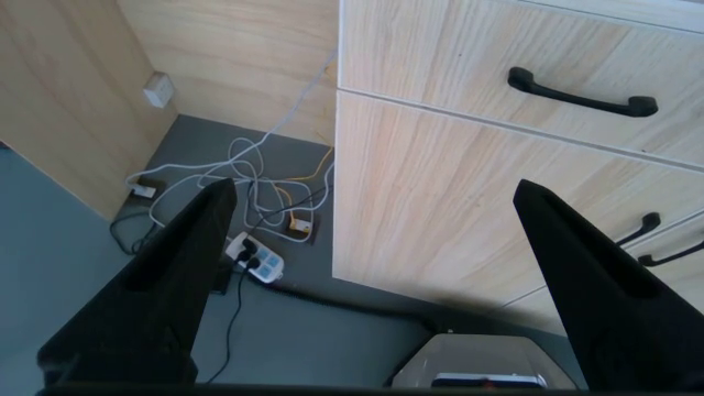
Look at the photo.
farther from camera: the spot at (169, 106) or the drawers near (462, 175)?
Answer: The spot at (169, 106)
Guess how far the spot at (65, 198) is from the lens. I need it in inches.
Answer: 40.8 inches
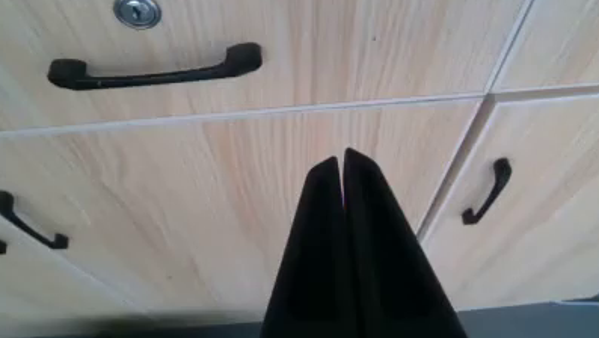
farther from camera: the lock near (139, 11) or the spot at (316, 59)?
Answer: The spot at (316, 59)
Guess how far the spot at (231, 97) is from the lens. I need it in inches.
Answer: 13.3 inches
